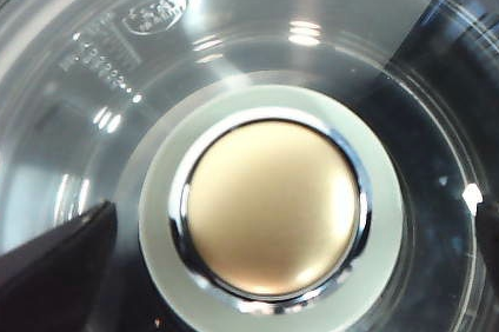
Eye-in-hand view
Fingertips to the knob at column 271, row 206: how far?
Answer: 1.1 cm
